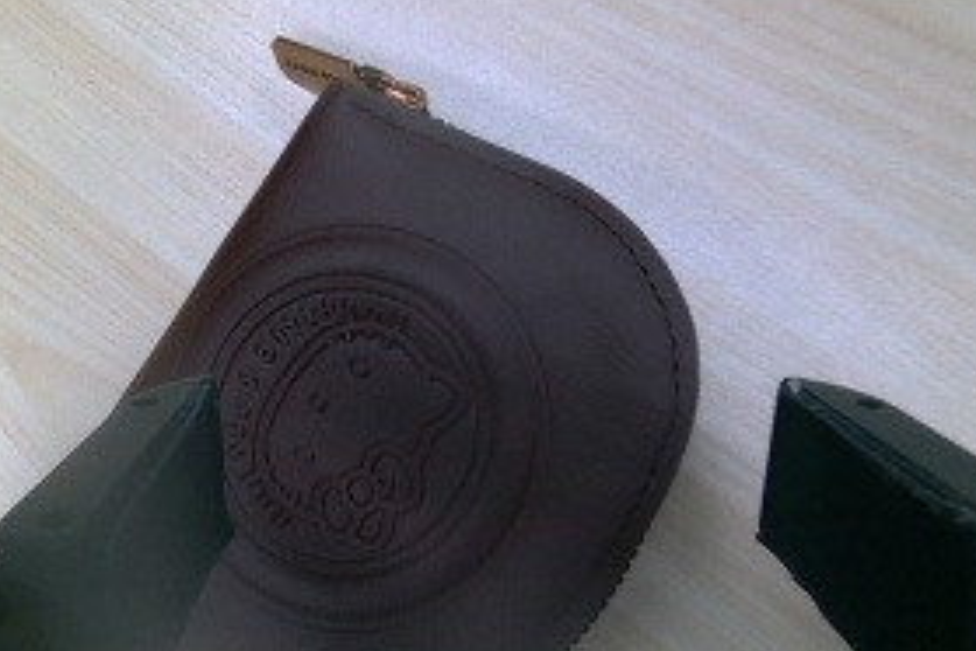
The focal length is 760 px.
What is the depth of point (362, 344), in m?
0.122
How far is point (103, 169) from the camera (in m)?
0.164
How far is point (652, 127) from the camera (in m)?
0.140
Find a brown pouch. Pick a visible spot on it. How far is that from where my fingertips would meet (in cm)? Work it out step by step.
Where the fingertips would meet: pixel (485, 418), depth ≈ 11.2 cm
Brown pouch: pixel (435, 323), depth ≈ 12.0 cm
Forward = object depth - fingertip depth = 12.0 - 11.2 = 0.8 cm
Right of the fingertips ≈ -0.7 cm
Down from the fingertips ≈ -1.4 cm
Total distance = sqrt(forward^2 + right^2 + down^2) = sqrt(0.8^2 + (-0.7)^2 + (-1.4)^2) = 1.8 cm
